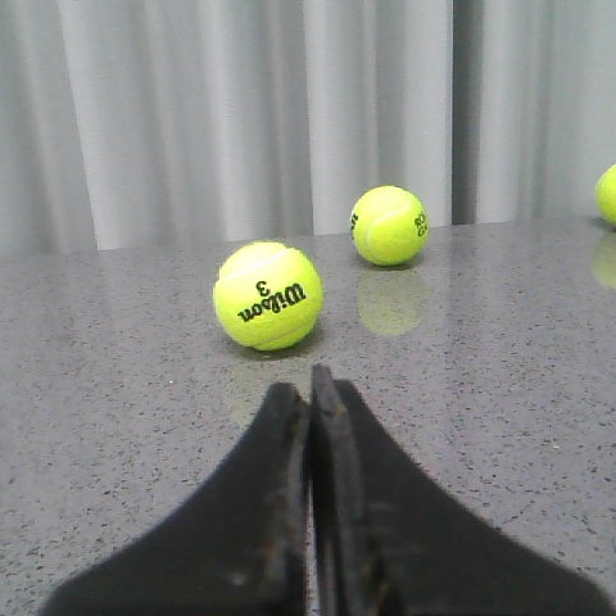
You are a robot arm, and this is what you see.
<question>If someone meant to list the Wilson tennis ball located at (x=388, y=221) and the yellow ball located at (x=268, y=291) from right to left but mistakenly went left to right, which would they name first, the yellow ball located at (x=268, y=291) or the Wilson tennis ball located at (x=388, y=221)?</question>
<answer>the yellow ball</answer>
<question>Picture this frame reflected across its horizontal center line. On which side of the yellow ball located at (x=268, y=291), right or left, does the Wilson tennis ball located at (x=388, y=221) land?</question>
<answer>right</answer>
